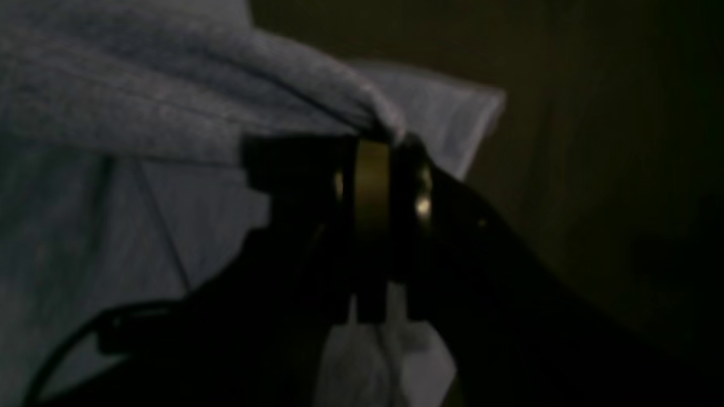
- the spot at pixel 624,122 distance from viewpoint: 10.7 in
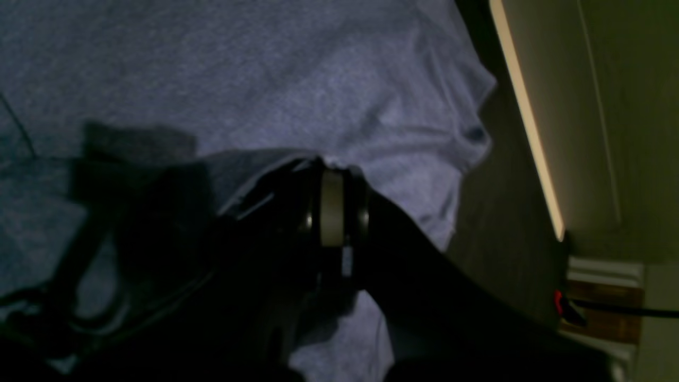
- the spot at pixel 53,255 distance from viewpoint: 4.0 in
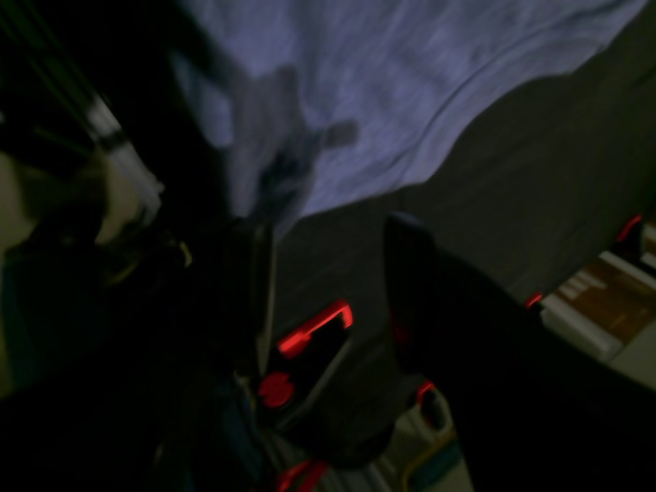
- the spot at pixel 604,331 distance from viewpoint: 59.4 in
